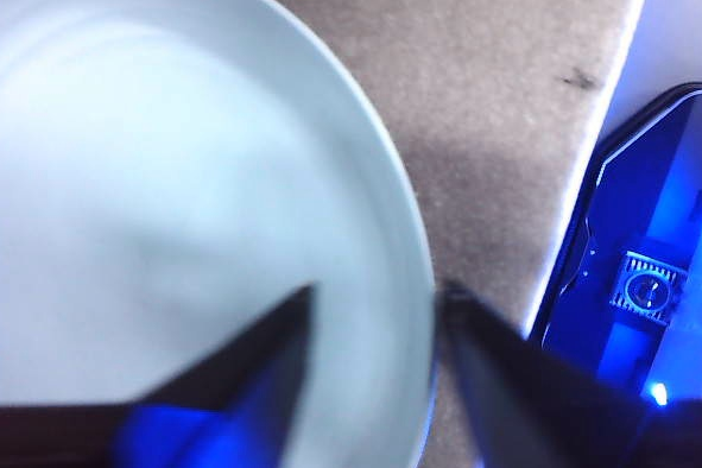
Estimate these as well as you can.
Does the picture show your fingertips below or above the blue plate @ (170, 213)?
below

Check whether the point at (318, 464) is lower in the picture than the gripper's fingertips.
yes

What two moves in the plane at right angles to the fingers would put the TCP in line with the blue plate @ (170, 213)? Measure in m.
left by 0.064 / up by 0.007

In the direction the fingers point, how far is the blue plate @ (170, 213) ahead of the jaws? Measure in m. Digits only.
0.038

